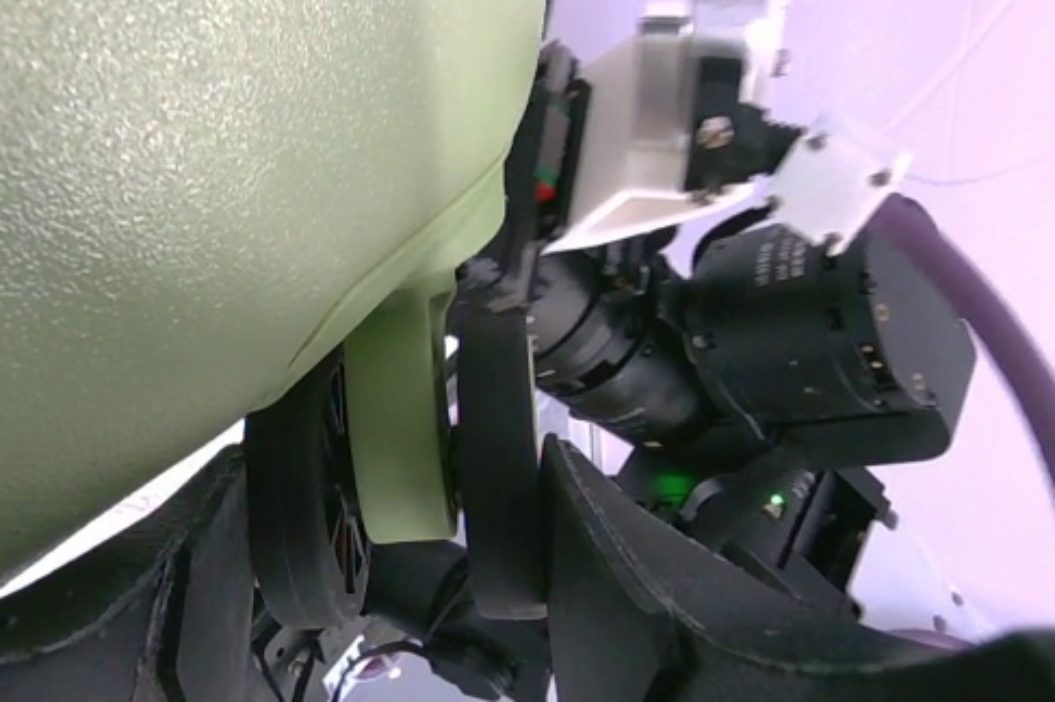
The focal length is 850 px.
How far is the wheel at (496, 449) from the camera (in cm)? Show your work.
Real size ≈ 4.9 cm
Endpoints: (483, 312), (512, 619)
Size in pixels = √((512 − 483)² + (619 − 312)²) = 308 px
Distance from the camera = focal length × real size ÷ size in pixels = 850 × 4.9 ÷ 308 = 13.5 cm
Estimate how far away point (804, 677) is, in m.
0.045
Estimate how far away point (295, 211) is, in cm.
9.6
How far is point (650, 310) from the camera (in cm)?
25.3
